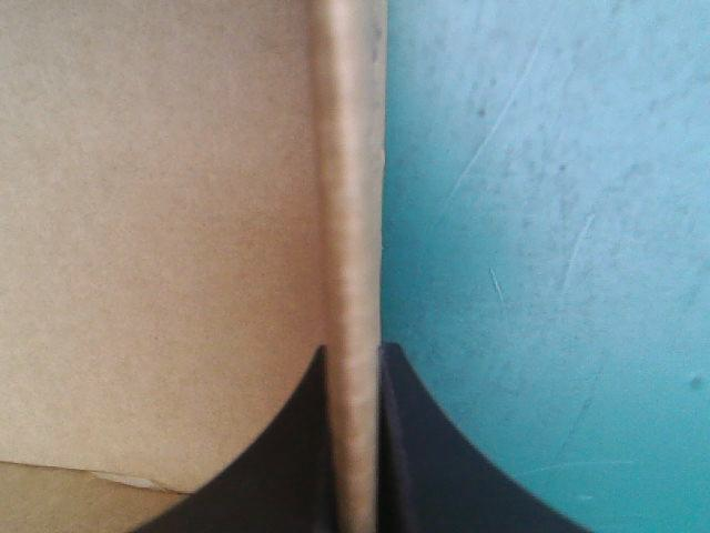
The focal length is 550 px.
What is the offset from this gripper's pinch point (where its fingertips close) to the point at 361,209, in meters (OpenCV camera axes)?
(0.001, -0.042, 0.051)

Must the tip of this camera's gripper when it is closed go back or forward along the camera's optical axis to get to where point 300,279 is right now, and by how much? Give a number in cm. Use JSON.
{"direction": "forward", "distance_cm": 5.7}

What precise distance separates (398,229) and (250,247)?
5.1 cm

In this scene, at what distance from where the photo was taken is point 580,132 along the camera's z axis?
175 mm

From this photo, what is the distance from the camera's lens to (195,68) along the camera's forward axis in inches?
6.60

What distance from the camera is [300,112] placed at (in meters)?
0.167

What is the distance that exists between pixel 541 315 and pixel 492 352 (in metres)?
0.022

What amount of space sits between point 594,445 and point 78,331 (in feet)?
0.615

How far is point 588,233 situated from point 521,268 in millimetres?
24

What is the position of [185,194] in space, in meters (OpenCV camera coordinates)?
(-0.054, -0.015, 0.177)

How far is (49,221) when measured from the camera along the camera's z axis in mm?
184

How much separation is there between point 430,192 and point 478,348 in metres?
0.058

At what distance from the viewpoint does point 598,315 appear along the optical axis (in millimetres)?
188

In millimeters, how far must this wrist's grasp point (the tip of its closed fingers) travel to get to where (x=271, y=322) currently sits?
69

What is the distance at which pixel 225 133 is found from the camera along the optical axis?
171 millimetres

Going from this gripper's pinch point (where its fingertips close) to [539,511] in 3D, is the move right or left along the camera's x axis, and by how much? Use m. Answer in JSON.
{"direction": "right", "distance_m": 0.020}

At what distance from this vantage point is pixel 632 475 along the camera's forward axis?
0.657 ft

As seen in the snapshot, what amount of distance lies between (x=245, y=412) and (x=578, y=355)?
0.118 m

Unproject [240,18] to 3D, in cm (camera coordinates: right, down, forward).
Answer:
(-3.4, -6.6, 16.5)

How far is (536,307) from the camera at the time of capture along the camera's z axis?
190 millimetres

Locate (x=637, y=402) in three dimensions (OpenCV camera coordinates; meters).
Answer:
(0.100, 0.057, 0.194)

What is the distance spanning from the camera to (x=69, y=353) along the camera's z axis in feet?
0.641
